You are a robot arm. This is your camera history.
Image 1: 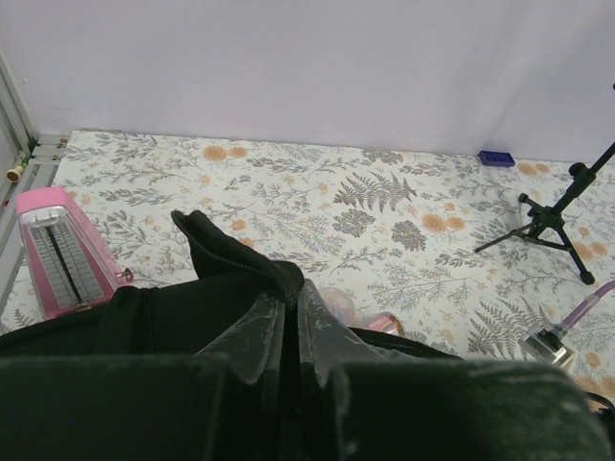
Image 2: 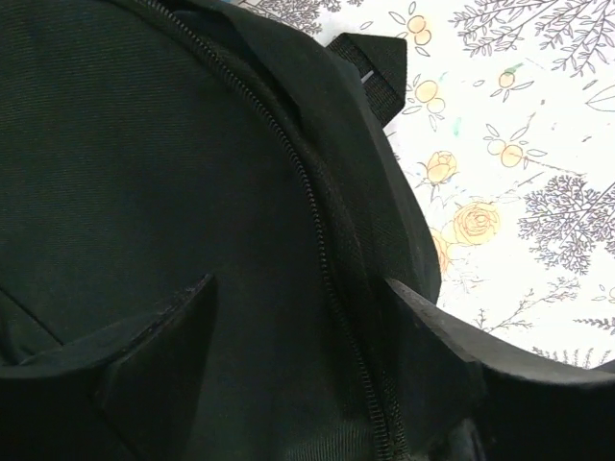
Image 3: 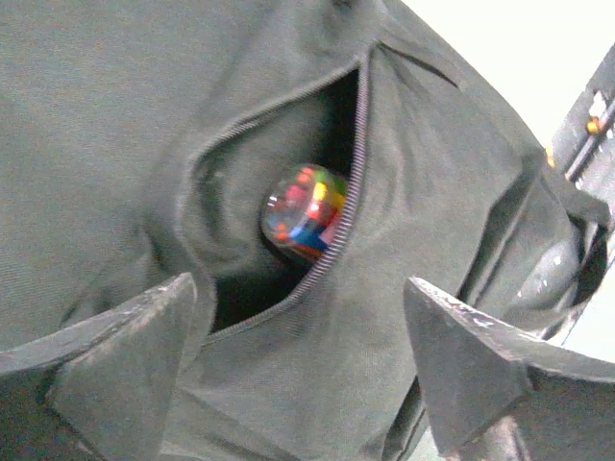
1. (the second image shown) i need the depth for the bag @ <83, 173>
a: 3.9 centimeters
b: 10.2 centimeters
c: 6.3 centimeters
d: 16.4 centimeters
d
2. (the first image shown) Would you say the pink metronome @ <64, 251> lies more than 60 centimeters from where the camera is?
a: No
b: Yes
a
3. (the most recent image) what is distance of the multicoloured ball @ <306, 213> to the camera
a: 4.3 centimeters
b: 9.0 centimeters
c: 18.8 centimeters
c
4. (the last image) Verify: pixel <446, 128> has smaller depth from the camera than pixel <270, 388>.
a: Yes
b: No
b
